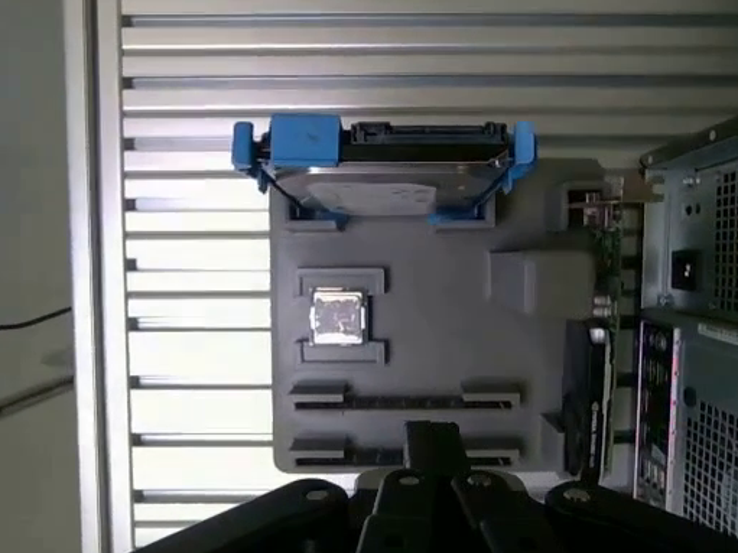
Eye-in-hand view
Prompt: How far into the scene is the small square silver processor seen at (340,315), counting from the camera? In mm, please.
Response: 358

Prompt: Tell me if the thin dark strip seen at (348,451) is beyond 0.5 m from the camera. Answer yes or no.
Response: no

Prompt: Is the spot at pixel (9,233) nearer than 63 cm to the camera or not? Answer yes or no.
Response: no

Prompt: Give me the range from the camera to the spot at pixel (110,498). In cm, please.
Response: 39

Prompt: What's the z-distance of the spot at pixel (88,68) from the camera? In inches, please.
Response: 15

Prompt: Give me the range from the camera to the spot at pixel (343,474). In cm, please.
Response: 37

